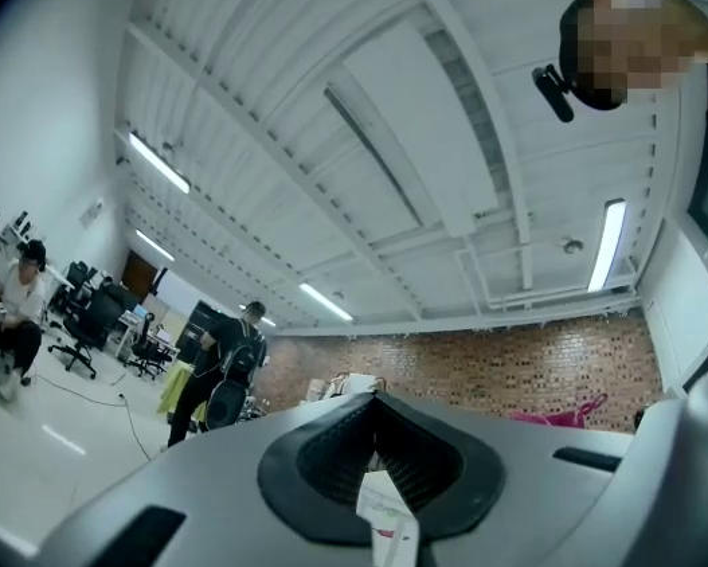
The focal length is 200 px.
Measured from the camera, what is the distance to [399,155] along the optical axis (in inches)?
53.84

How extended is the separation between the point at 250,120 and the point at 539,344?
13.977ft

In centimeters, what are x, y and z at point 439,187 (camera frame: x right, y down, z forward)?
(66.0, -76.0, 142.6)

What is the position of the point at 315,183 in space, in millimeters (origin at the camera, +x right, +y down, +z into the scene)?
(-442, -1115, 2135)

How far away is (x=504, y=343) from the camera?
2.357 meters

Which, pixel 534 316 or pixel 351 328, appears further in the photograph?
pixel 351 328

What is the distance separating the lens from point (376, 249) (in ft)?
8.871

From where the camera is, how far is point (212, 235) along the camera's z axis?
3623 mm

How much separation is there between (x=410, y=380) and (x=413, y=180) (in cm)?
283.4

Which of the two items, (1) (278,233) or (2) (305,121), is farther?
(1) (278,233)

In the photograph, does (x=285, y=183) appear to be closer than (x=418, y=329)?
Yes

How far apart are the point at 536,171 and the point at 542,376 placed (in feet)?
7.694

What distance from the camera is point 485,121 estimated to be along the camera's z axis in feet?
3.767

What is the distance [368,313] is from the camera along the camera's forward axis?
439.1 cm

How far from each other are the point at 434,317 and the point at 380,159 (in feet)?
9.480

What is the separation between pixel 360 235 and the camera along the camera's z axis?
2.600 metres

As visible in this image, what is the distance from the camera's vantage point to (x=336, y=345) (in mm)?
4564

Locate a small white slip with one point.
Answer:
(388,530)
